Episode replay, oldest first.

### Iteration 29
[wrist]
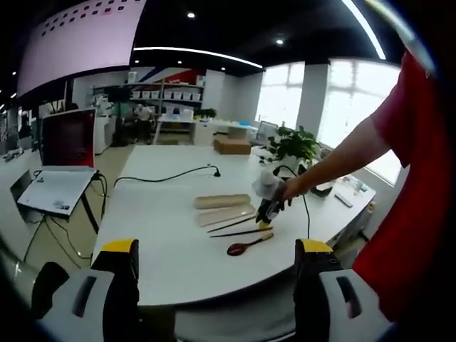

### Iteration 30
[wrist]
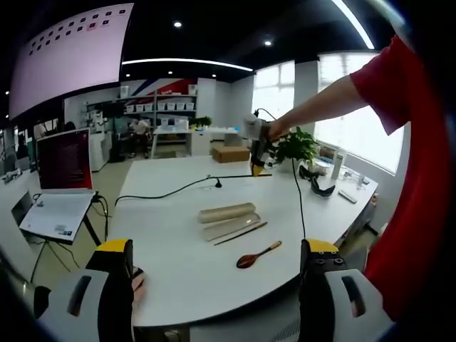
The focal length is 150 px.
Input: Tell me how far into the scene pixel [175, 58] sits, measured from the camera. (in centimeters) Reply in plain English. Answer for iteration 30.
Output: In camera coordinates, pixel [175, 58] has a depth of 326.3 cm.
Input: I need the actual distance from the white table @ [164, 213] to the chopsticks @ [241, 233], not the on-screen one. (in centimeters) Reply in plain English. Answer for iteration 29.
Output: The vector from the white table @ [164, 213] to the chopsticks @ [241, 233] has a length of 28.1 cm.

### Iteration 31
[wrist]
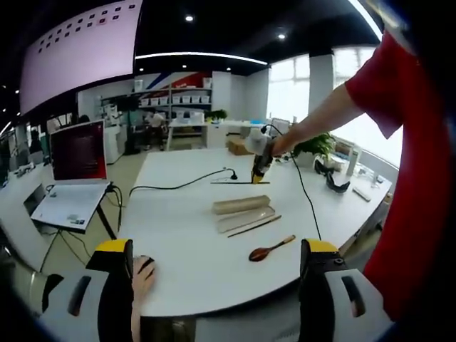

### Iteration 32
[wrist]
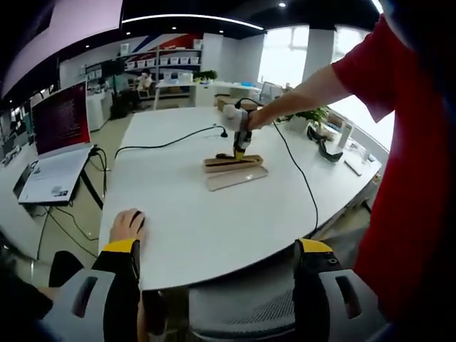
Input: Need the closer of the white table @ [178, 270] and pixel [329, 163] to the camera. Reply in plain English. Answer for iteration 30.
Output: Of the white table @ [178, 270] and pixel [329, 163], nearest the camera position is the white table @ [178, 270].
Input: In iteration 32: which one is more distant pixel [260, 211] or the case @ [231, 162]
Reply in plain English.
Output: Of pixel [260, 211] and the case @ [231, 162], the more distant from the viewpoint is the case @ [231, 162].
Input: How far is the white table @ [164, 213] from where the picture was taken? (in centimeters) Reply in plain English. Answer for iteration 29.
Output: The photo places the white table @ [164, 213] at a depth of 50.0 cm.
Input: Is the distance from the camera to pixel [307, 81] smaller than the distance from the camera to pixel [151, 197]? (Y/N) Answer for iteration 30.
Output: N
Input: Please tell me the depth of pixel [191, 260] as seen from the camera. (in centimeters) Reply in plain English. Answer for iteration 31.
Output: The distance from the camera to pixel [191, 260] comes out to 35.9 cm.
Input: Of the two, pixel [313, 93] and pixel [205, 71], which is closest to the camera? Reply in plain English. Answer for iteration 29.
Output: Between pixel [313, 93] and pixel [205, 71], the one closer to the camera is pixel [313, 93].
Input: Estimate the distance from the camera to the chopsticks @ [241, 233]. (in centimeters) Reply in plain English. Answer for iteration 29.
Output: The z-distance from the camera to the chopsticks @ [241, 233] is 47.5 cm.
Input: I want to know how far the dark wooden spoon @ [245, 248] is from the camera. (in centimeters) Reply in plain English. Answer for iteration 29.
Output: The z-distance from the camera to the dark wooden spoon @ [245, 248] is 41.1 cm.
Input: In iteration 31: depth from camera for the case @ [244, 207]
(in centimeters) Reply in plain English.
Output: From the lens, the case @ [244, 207] is about 57.4 cm away.
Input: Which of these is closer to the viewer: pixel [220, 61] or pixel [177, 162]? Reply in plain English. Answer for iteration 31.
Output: Measured from the camera, the closer of pixel [220, 61] and pixel [177, 162] is pixel [177, 162].
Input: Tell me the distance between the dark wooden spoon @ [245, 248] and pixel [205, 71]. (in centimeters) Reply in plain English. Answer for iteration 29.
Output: Going straight from the dark wooden spoon @ [245, 248] to pixel [205, 71] covers 670.8 cm.
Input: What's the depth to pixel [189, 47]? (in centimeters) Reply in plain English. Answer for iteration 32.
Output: The estimated depth of pixel [189, 47] from the camera is 408.7 cm.
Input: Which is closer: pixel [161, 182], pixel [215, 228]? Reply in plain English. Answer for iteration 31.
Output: From the camera's viewpoint, the closer of pixel [161, 182] and pixel [215, 228] is pixel [215, 228].
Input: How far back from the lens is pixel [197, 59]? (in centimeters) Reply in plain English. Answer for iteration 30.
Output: From where the picture was taken, pixel [197, 59] is about 347.5 cm away.
